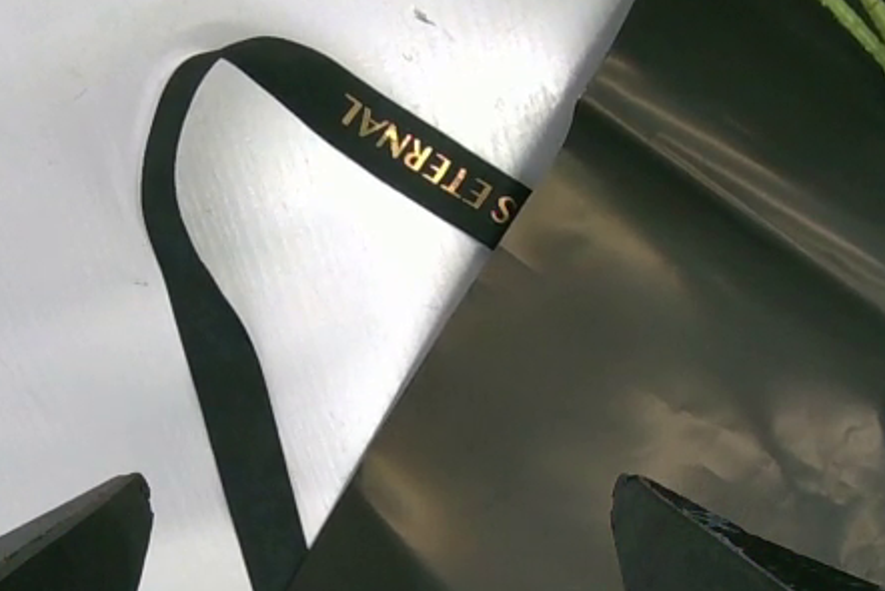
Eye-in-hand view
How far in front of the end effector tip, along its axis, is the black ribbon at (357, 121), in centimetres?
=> I'd say 15.7 centimetres.
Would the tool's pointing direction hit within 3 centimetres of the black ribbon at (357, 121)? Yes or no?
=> yes
